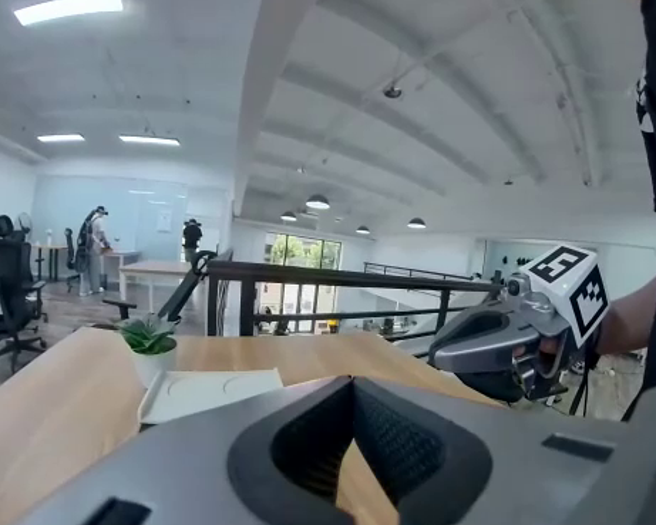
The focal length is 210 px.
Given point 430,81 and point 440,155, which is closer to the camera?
point 430,81

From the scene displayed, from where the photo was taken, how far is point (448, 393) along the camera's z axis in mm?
484

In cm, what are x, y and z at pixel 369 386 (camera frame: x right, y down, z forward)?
(1.9, 6.0, 9.3)

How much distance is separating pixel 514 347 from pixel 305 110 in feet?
15.045

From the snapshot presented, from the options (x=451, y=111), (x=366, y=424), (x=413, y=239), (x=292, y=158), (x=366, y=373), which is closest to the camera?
(x=366, y=424)

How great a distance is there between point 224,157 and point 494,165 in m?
6.415

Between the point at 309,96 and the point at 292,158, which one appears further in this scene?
the point at 292,158

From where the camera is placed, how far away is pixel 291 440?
0.199 ft

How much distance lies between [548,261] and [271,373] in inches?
20.12

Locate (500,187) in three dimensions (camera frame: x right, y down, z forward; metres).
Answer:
(4.500, -2.081, 4.528)

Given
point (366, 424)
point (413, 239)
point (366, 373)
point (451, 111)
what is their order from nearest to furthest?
point (366, 424)
point (366, 373)
point (451, 111)
point (413, 239)

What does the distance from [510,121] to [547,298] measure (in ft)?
14.529

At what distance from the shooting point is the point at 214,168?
4.794m

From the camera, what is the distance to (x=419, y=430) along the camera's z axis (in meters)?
0.055

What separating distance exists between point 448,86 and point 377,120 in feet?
5.039

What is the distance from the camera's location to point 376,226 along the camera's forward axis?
6.671 m

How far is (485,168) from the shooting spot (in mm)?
4214

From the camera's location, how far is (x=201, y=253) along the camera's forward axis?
4.078 feet

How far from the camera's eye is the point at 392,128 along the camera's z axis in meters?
3.682

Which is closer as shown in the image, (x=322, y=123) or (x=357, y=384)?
(x=357, y=384)

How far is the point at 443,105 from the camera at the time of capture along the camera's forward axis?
2826mm

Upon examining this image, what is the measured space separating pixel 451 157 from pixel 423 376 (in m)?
5.027

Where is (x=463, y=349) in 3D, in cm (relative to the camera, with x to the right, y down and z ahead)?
(12.8, 8.3, 17.2)
